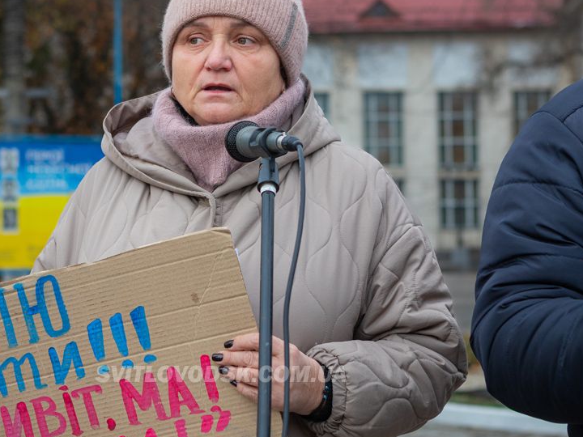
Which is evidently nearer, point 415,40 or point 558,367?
point 558,367

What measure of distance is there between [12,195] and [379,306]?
1110 cm

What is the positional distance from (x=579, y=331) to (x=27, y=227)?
454 inches

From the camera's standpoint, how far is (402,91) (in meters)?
51.3

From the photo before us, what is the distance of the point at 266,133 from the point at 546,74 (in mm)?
34283

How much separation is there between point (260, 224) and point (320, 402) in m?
0.39

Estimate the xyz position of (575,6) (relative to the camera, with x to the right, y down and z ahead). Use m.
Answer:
(7.06, -5.28, 28.58)

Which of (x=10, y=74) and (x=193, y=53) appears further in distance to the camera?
(x=10, y=74)

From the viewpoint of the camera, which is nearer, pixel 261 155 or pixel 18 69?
pixel 261 155

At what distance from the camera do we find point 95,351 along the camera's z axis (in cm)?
227

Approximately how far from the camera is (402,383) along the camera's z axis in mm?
2319

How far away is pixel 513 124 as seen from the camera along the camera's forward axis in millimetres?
50608

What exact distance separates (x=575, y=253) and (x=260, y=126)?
785mm

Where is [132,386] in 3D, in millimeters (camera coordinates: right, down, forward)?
(-321, 340, 2259)

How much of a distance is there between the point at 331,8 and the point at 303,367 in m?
22.0

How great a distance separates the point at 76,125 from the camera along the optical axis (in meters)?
20.0

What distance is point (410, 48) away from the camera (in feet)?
166

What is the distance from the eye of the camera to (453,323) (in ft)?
8.03

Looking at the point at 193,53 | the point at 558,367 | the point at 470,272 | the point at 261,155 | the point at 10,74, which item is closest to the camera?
the point at 558,367

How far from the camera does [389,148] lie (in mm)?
52064

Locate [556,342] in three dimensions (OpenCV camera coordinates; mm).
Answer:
(405, 190, 1750)

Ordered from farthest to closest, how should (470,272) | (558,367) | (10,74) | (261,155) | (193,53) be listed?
(470,272), (10,74), (193,53), (261,155), (558,367)

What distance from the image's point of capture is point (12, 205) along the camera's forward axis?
12961 mm
